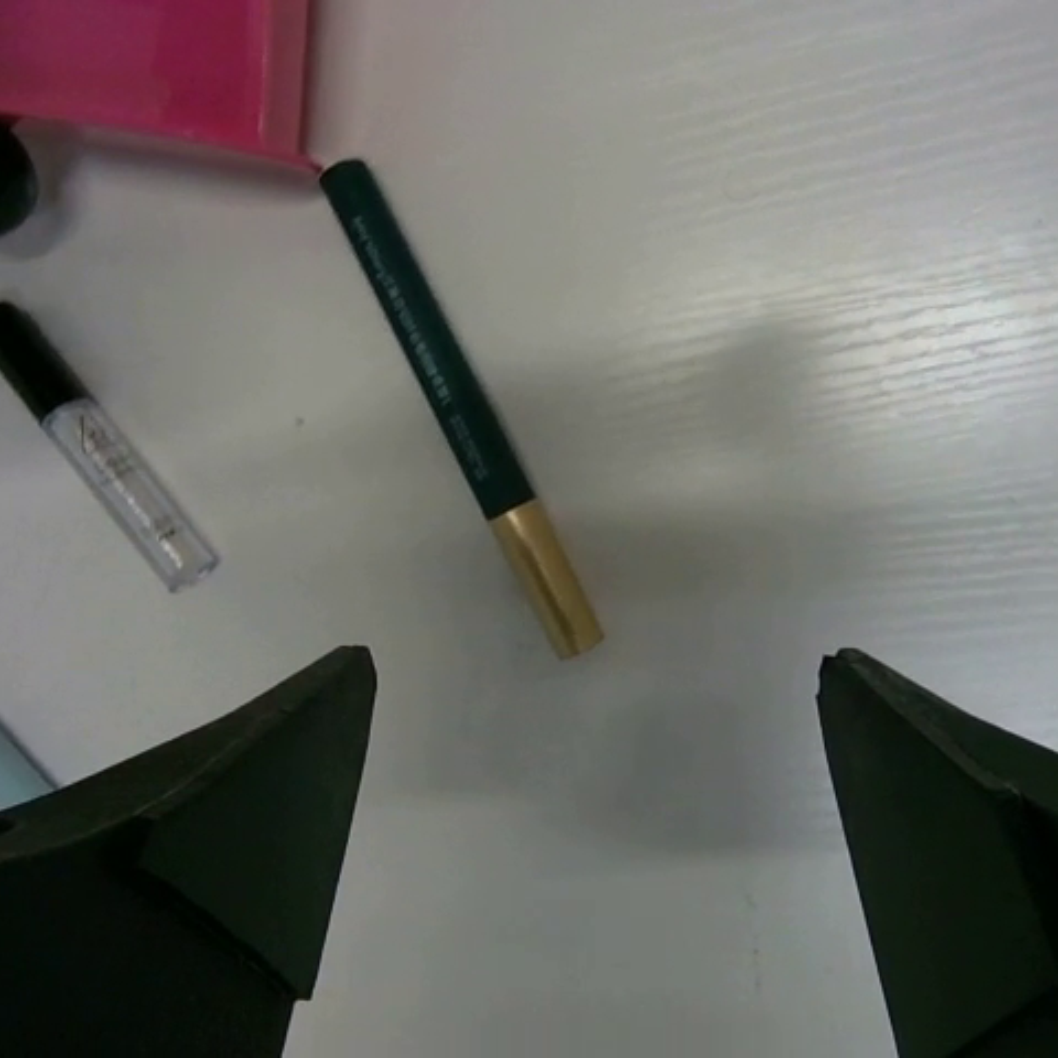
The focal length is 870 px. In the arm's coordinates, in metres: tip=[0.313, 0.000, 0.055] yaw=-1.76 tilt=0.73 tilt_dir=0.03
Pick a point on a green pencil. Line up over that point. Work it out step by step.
Green pencil: pixel (459, 406)
Going straight down, the gripper lands at: (651, 584)
Gap right in the picture ≈ -0.045 m
Gap up in the picture ≈ 0.044 m
Picture right, in the arm's axes = (cos(yaw), sin(yaw)) = (cos(-1.76), sin(-1.76)) = (-0.188, -0.982)
Picture up, in the arm's axes = (-sin(yaw), cos(yaw)) = (0.982, -0.188)
Move = gap right · picture right + gap up · picture up = -0.045 · (-0.188, -0.982) + 0.044 · (0.982, -0.188) = (0.052, 0.036) m
Goal = tip + move = (0.313, 0.000) + (0.052, 0.036) = (0.365, 0.036) m
Length of the move = √(0.052² + 0.036²) = 0.063 m
Lined up already (within 0.02 m)? 0.063 ≥ 0.02, so no
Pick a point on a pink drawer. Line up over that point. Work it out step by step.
Pink drawer: pixel (113, 67)
Going straight down, the gripper lands at: (651, 584)
Gap right in the picture ≈ -0.133 m
Gap up in the picture ≈ 0.128 m
Picture right, in the arm's axes = (cos(yaw), sin(yaw)) = (cos(-1.76), sin(-1.76)) = (-0.188, -0.982)
Picture up, in the arm's axes = (-sin(yaw), cos(yaw)) = (0.982, -0.188)
Move = gap right · picture right + gap up · picture up = -0.133 · (-0.188, -0.982) + 0.128 · (0.982, -0.188) = (0.151, 0.107) m
Goal = tip + move = (0.313, 0.000) + (0.151, 0.107) = (0.464, 0.107) m
Length of the move = √(0.151² + 0.107²) = 0.185 m
Lined up already (within 0.02 m)? 0.185 ≥ 0.02, so no
